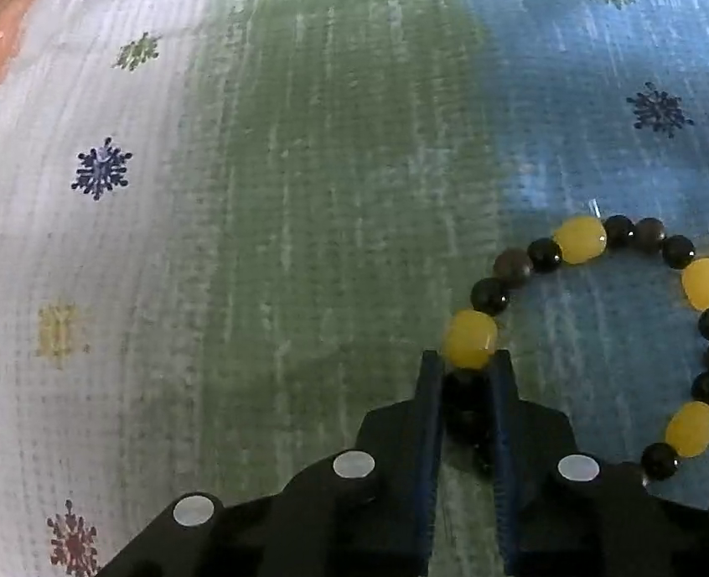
**Question:** Less than 0.1 metres from the camera: is that where the spot at pixel x=224, y=150 is? Answer yes or no.
**Answer:** no

**Question:** What's the camera depth reading for the spot at pixel x=384, y=170 in meters? A rough figure will do. Answer in a sentence.
**Answer:** The spot at pixel x=384, y=170 appears at a camera distance of 0.14 metres.

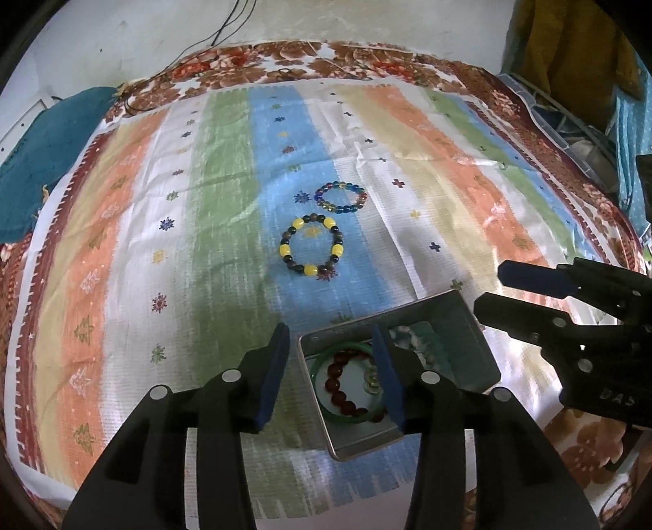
**Question:** Less than 0.1 metres from the camera: is that where the spot at pixel x=377, y=456 is? Answer yes or no.
**Answer:** no

**Question:** What's the camera depth reading for the spot at pixel x=432, y=286 in meters? A rough figure will do. Answer in a sentence.
**Answer:** The spot at pixel x=432, y=286 appears at a camera distance of 0.27 metres.

